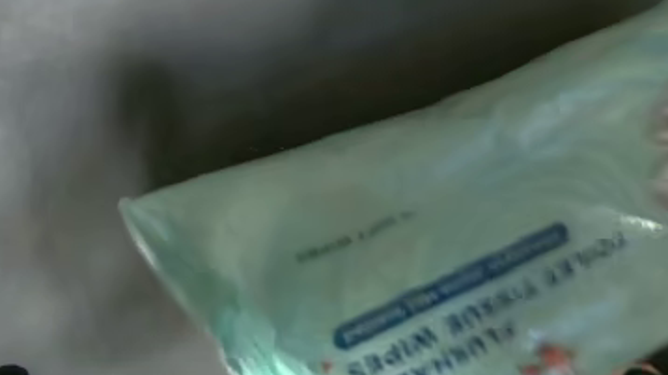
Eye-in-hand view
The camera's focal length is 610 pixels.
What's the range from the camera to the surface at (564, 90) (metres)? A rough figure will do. 0.11 metres from the camera.
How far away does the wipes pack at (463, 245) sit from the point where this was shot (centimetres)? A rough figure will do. I'd say 11 centimetres.
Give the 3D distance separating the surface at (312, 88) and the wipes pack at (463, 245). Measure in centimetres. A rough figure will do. ~4 centimetres
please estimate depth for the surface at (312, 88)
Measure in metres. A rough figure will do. About 0.12 metres from the camera.
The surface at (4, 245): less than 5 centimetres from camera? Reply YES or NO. NO
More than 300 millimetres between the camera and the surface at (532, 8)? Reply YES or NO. NO
